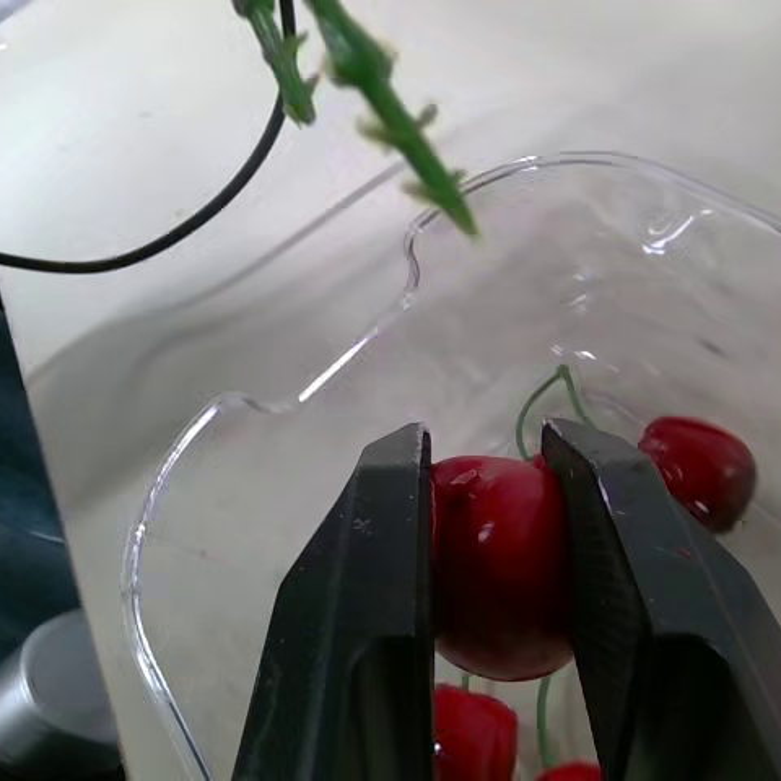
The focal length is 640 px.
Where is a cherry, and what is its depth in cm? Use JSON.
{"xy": [706, 464], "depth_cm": 15.2}
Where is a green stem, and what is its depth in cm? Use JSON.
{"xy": [544, 731], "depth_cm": 15.2}
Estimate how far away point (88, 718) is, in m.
0.334
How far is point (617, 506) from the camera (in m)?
0.069
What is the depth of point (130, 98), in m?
0.381
